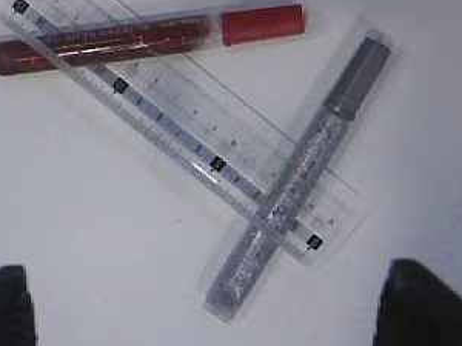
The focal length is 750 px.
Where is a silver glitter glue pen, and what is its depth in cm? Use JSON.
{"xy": [245, 263], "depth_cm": 30.8}
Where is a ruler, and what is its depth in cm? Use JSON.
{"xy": [204, 128], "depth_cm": 30.4}
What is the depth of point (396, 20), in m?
0.307
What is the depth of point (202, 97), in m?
0.304
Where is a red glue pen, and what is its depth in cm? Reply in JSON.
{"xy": [184, 33], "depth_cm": 29.9}
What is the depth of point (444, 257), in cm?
31.5
